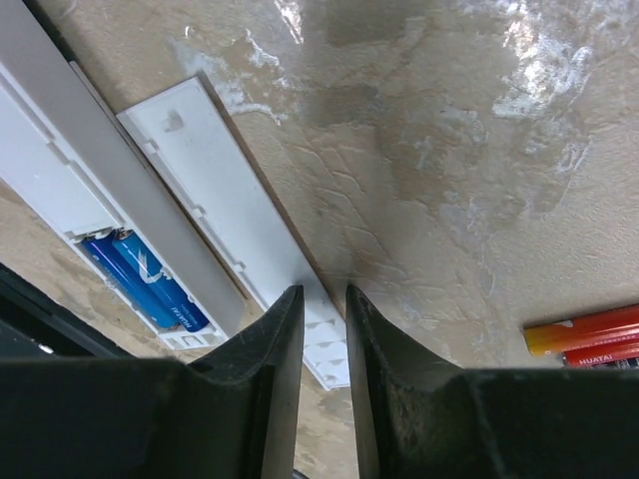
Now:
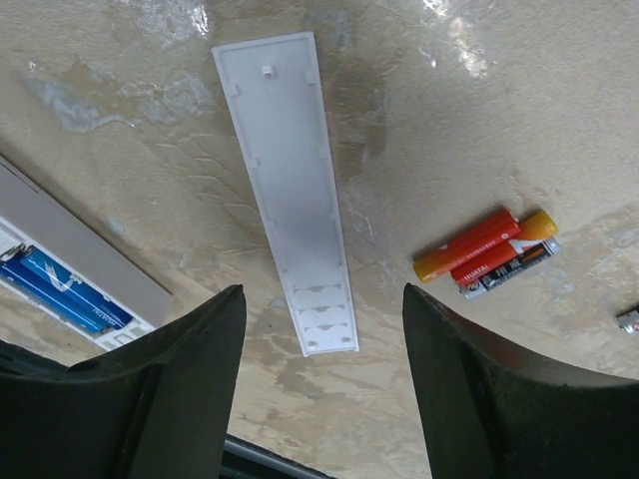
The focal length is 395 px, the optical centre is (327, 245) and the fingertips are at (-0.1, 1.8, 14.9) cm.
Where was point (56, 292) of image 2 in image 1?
[140, 283]
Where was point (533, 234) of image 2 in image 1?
out of view
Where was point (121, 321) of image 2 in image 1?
[197, 325]
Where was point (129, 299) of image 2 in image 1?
[209, 303]
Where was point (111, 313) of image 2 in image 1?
[190, 315]
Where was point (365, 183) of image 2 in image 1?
[511, 240]
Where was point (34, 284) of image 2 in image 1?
[118, 269]
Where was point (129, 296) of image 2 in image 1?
[210, 300]
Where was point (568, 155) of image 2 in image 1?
out of view
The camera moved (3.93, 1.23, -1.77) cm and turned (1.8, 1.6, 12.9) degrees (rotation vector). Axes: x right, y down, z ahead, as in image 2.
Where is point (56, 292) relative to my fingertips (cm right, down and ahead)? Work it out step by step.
Same point in image 1: (140, 283)
Lens distortion: small
With the camera's turn undone = (140, 283) rotated by (-1.8, -1.6, -12.9) degrees = (140, 339)
Disparity in x = 140 − 56 = 84 px
Pixels from centre = 140 − 327 = -187 px
Depth = (focal length × move right − pixels from centre × move ahead) / disparity = (395 × 3.93 − (-187) × (-1.77)) / 84 = (1552.35 − 330.99) / 84 = 1221.36 / 84 = 14.5 cm
Right of the camera ≈ -10.1 cm
Down from the camera ≈ 1.8 cm
Offset = (right, down, depth) − fingertips = (-10.1, 1.8, 14.5) − (-0.1, 1.8, 14.9) = (-10.0, 0.0, -0.4) cm
Is that point where the fingertips would close? no
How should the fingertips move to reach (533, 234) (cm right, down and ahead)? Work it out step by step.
Same point in image 1: out of view, so can't triangulate
Depth ≈ 14.8 cm
Right of the camera = (x − centre x) × depth / focal length = (533 − 327) × 14.8 / 395 = 7.7 cm
Down from the camera = (y − centre y) × depth / focal length = (234 − 245) × 14.8 / 395 = -0.4 cm
Offset = (right, down, depth) − fingertips = (7.7, -0.4, 14.8) − (-0.1, 1.8, 14.9) = (7.8, -2.2, -0.1) cm
Is that point where the fingertips would close? no
